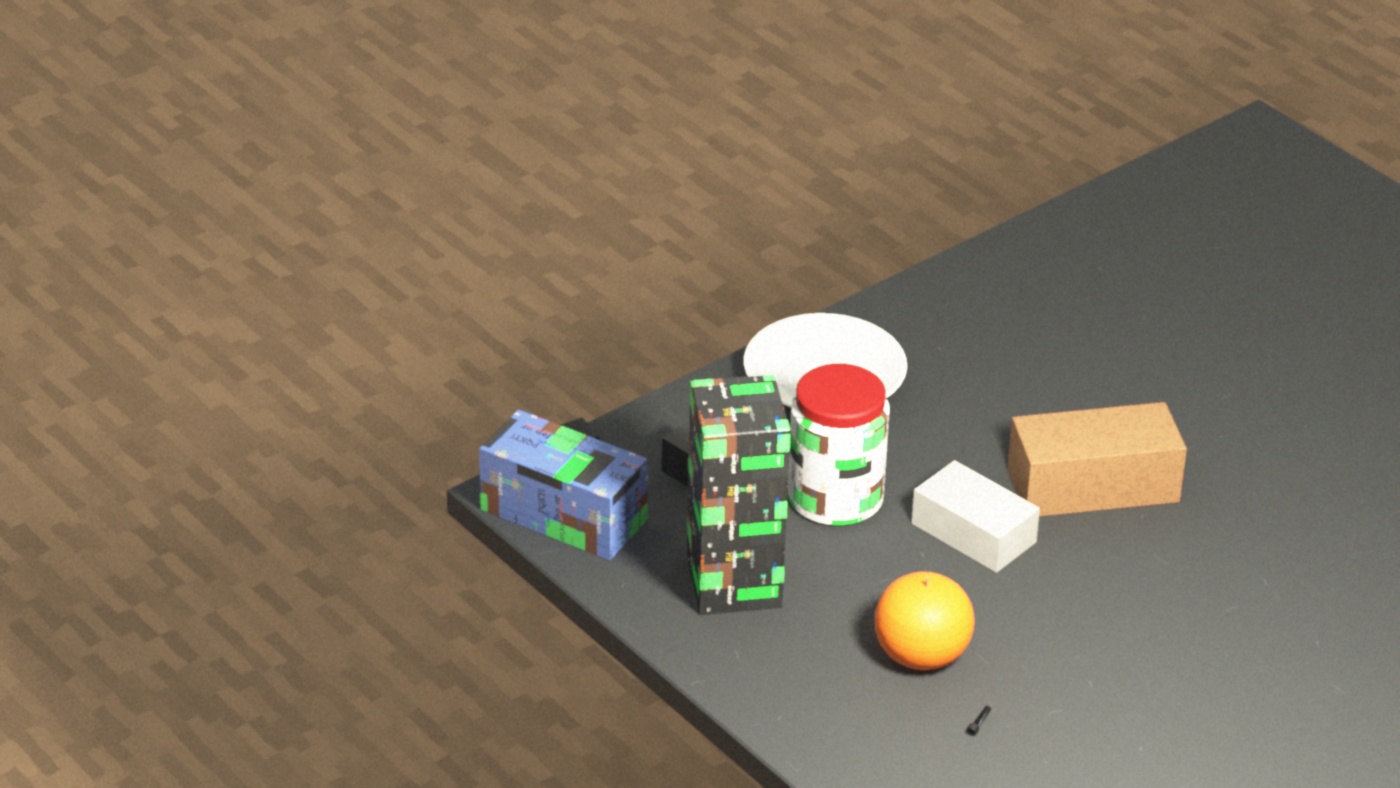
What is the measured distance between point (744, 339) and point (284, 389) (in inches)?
22.91

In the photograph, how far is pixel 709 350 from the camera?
4.37 metres

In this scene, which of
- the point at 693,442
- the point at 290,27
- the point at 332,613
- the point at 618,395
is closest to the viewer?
the point at 693,442

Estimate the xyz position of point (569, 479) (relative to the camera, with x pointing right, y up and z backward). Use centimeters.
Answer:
(-11.1, -7.3, -295.1)

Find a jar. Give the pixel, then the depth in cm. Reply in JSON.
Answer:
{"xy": [838, 444], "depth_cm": 295.4}

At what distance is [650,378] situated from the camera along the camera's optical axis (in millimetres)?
4321

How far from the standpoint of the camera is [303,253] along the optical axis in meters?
4.52

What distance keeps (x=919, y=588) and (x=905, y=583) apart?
0.57 inches

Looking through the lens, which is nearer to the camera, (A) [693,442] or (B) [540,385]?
(A) [693,442]

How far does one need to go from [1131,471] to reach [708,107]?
188.1cm

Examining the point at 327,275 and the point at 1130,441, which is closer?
the point at 1130,441

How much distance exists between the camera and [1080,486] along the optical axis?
301.8cm

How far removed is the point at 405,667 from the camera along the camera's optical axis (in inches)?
153.41

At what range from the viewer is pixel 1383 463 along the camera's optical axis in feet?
10.16

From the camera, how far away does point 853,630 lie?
2.91 m

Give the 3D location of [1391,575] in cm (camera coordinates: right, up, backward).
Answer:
(59.4, -15.6, -297.8)

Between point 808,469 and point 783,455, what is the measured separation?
6.25 inches

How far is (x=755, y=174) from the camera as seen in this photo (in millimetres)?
4678
